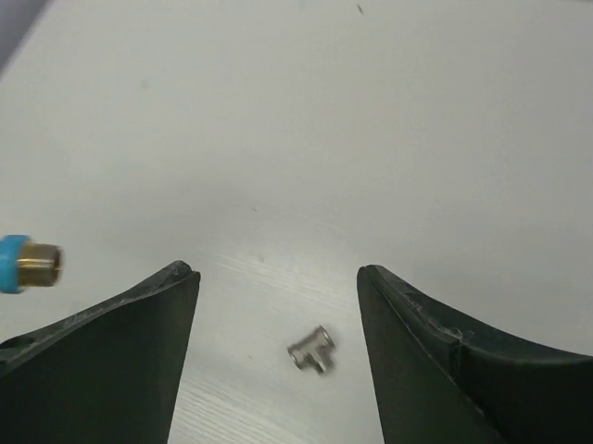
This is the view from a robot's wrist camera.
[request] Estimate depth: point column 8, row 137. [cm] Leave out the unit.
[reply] 58.8
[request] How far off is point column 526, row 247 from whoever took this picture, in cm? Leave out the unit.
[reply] 42.5
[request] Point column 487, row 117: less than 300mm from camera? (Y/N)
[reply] N
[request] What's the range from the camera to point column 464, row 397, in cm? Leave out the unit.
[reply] 6.5
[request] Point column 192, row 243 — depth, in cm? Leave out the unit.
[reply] 48.2
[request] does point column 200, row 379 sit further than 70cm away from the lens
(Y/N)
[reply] N
